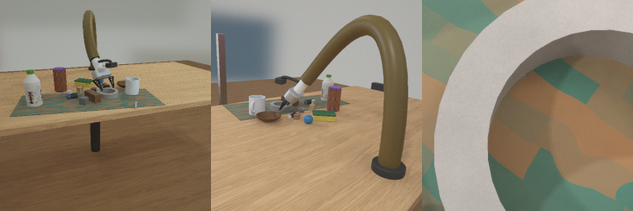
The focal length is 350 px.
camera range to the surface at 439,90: 13 centimetres.
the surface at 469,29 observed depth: 14 centimetres.
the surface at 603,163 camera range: 13 centimetres.
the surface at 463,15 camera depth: 14 centimetres.
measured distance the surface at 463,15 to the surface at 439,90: 3 centimetres.
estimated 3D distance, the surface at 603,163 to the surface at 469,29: 7 centimetres.
